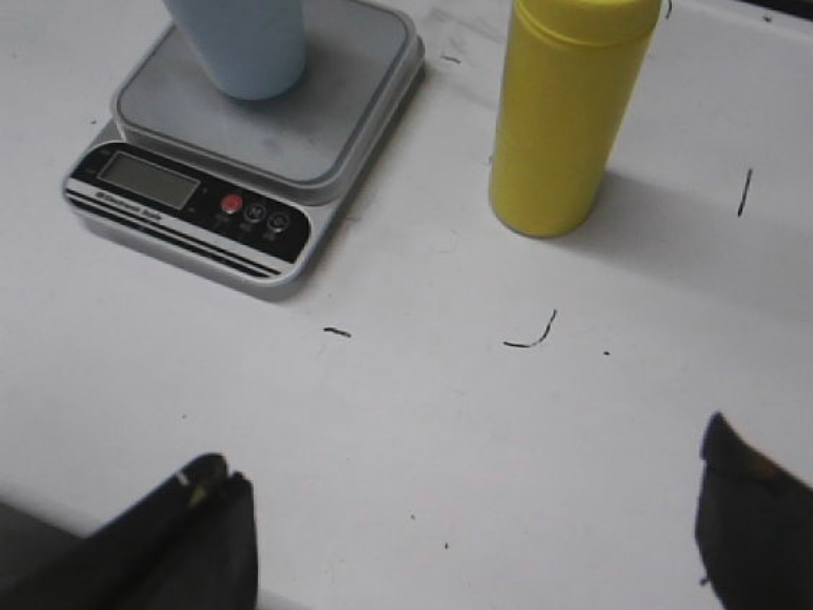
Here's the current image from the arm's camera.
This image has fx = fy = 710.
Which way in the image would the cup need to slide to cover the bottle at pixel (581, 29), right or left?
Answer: right
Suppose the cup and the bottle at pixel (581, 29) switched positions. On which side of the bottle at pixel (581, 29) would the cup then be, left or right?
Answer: right
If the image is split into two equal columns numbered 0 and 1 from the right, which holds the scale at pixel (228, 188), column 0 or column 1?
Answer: column 1
